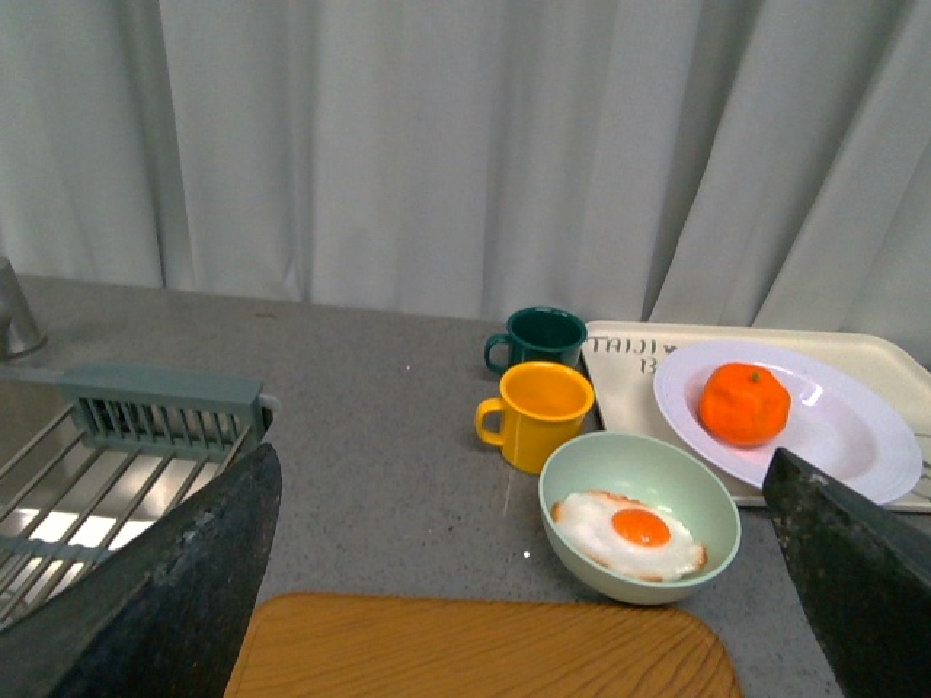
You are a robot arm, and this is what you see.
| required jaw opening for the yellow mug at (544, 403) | 0.091 m. |
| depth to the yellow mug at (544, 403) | 0.504 m. |
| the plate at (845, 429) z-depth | 0.549 m. |
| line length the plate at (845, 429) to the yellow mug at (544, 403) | 0.299 m. |
